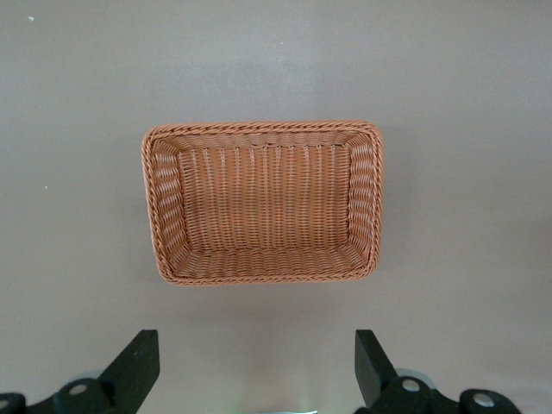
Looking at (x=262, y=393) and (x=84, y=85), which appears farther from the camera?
(x=262, y=393)

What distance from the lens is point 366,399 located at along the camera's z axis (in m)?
0.127

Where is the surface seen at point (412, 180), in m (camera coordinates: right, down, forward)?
(0.223, -0.050, 0.555)

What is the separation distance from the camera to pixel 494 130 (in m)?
0.540

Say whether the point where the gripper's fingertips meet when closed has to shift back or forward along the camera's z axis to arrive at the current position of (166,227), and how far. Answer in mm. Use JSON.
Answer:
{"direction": "forward", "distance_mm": 343}

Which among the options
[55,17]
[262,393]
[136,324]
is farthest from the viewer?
[262,393]

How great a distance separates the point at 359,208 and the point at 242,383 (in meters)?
0.402

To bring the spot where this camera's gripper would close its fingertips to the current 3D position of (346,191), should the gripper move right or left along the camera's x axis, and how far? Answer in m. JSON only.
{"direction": "right", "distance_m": 0.121}

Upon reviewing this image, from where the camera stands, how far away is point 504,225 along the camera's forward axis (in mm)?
580

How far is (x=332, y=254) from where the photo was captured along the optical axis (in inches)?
22.03

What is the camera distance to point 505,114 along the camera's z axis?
1.752 ft

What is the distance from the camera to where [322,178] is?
542 mm

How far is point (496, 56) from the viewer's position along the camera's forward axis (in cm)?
51.2

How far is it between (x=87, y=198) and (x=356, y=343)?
1.738 feet

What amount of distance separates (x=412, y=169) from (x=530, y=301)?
352 millimetres

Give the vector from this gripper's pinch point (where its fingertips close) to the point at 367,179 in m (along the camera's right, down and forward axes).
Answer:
(0.146, -0.109, 0.344)

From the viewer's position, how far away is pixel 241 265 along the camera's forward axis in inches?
21.21

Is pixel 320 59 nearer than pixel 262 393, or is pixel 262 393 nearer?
pixel 320 59

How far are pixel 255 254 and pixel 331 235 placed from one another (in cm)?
13.2

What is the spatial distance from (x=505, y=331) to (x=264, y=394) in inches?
18.85

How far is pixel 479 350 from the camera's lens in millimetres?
641

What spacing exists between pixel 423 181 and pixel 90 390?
1.816 feet

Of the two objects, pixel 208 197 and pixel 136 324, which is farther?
pixel 136 324

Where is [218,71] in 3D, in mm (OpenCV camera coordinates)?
(-91, -210, 502)

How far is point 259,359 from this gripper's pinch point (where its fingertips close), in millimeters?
509

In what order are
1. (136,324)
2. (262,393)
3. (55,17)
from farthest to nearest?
(262,393) → (136,324) → (55,17)

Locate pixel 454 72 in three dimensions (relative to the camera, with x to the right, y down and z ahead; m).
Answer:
(0.273, -0.216, 0.516)
